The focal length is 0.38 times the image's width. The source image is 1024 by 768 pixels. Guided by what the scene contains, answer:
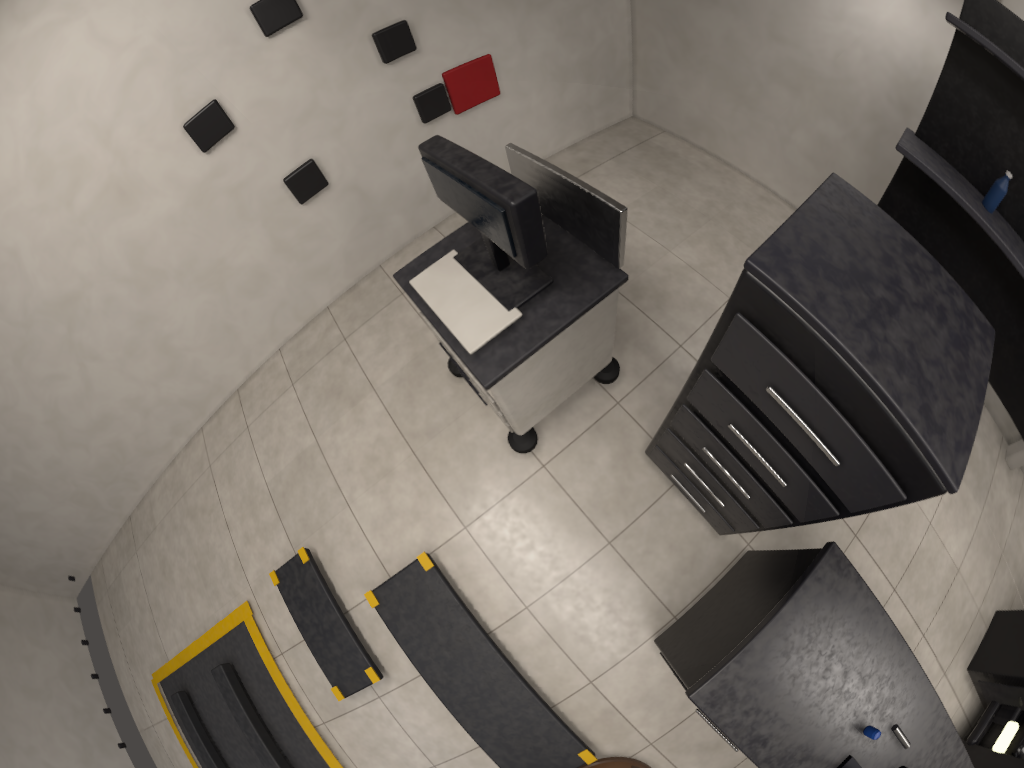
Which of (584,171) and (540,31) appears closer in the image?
(540,31)

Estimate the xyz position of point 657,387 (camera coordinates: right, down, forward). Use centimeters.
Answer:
(91.6, 2.2, 231.5)

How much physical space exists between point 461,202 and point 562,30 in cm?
269.8

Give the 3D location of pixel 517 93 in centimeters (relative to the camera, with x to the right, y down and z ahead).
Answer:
(4.7, -248.7, 265.8)

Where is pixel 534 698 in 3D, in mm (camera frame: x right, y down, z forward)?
(121, 1689, 1591)

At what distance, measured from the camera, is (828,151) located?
1.991m

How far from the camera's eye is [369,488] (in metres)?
2.392

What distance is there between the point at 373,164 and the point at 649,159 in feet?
8.457

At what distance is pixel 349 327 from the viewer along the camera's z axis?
9.767 feet

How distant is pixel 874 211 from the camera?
2.143 feet

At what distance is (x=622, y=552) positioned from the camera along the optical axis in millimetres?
1970

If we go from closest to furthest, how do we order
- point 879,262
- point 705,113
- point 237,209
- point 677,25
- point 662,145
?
point 879,262 → point 237,209 → point 677,25 → point 705,113 → point 662,145

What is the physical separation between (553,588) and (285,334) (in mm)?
2954

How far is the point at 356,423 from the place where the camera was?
260.5 centimetres

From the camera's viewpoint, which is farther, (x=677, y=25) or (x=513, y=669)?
(x=677, y=25)

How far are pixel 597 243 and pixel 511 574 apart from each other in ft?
5.883

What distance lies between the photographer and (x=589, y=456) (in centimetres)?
222.9

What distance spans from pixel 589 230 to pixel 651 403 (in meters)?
1.221

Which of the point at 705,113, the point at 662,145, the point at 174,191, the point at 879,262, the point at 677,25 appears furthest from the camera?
the point at 662,145

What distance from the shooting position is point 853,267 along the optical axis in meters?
0.605

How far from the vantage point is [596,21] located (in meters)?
2.360

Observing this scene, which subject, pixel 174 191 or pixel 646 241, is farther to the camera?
pixel 646 241

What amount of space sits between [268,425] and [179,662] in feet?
8.682
